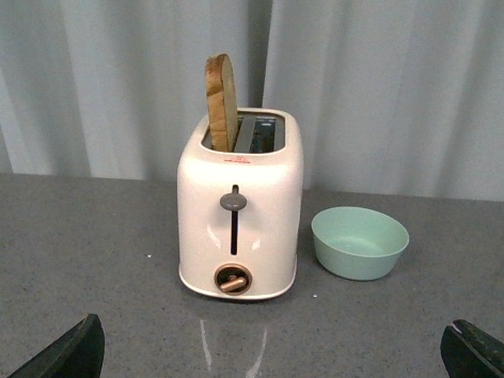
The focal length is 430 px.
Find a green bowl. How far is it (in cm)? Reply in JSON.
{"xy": [361, 242], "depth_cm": 58.1}
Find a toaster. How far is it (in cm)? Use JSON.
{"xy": [239, 194], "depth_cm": 38.8}
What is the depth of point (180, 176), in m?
0.42
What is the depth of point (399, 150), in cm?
68.7
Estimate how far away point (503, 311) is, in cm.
47.5
